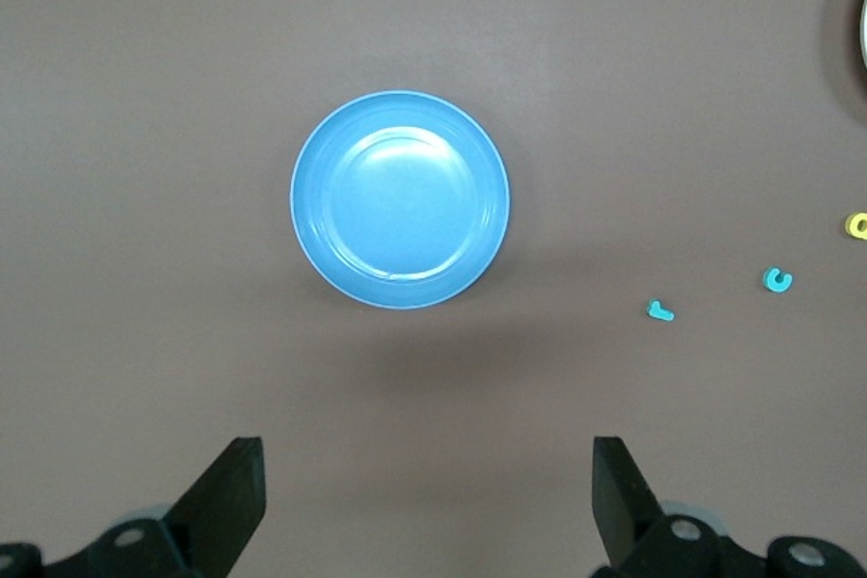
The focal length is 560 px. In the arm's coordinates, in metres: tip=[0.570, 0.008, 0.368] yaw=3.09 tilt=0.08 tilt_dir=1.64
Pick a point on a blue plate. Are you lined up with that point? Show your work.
Blue plate: at (398, 180)
Spot straight below the gripper: (450, 237)
Gap right in the image ≈ -0.047 m
Gap up in the image ≈ 0.055 m
Image right, in the arm's axes = (cos(yaw), sin(yaw)) = (cos(3.09), sin(3.09)) = (-0.999, 0.052)
Image up, in the arm's axes = (-sin(yaw), cos(yaw)) = (-0.052, -0.999)
Move = gap right * image right + gap up * image up = -0.047 * (-0.999, 0.052) + 0.055 * (-0.052, -0.999) = (0.044, -0.057) m
Goal = tip + move = (0.570, 0.008) + (0.044, -0.057) = (0.614, -0.049) m
Length of the move = sqrt(0.044^2 + (-0.057)^2) = 0.072 m
Lined up (within 0.02 m)? 0.072 >= 0.02, so no
